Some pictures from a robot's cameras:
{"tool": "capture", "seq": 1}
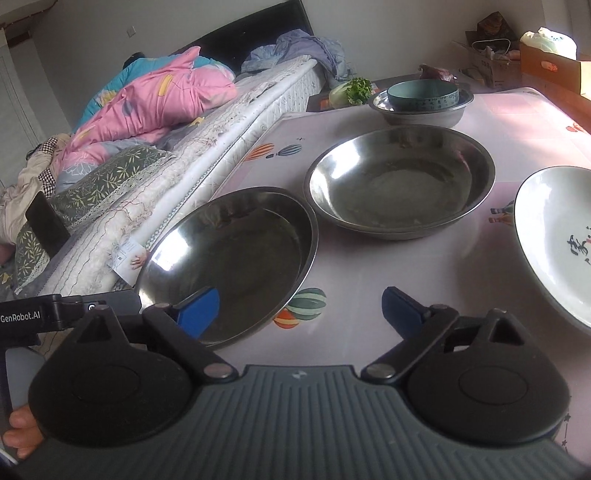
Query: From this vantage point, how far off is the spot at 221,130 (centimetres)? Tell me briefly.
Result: It's about 59.1 cm away.
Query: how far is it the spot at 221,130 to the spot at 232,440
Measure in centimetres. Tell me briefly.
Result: It comes to 63.2 cm.
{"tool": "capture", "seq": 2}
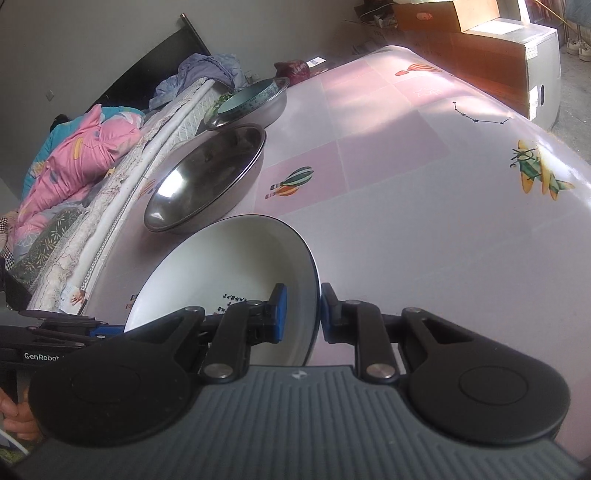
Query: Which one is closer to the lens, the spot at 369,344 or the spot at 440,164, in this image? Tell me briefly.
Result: The spot at 369,344 is the nearer one.
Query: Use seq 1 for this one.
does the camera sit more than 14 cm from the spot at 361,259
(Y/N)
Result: Y
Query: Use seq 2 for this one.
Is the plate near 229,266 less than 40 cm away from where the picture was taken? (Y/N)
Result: Y
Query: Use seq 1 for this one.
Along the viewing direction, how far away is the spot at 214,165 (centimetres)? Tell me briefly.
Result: Its depth is about 57.9 cm.
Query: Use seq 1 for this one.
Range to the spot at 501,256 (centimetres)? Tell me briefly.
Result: Approximately 17.8 cm.
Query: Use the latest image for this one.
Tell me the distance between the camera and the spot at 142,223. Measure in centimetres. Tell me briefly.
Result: Roughly 41.6 cm.
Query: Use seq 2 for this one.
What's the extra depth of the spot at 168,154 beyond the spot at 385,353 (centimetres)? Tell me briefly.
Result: by 58.9 cm
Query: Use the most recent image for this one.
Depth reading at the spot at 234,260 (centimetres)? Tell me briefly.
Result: Depth: 19.1 cm.
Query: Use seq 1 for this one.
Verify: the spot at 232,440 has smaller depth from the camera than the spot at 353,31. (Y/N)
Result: Y
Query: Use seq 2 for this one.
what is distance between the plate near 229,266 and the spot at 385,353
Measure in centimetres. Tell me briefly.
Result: Straight line: 14.7 cm.
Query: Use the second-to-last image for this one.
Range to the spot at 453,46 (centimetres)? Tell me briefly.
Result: Approximately 127.2 cm.
